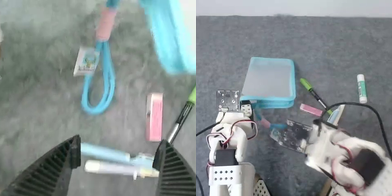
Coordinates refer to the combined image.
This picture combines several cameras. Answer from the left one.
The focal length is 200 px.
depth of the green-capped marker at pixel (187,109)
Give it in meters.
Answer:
0.285m
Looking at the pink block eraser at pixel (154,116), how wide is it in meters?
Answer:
0.020m
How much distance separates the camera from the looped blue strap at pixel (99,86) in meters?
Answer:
0.261m
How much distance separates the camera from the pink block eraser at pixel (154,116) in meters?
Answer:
0.263m
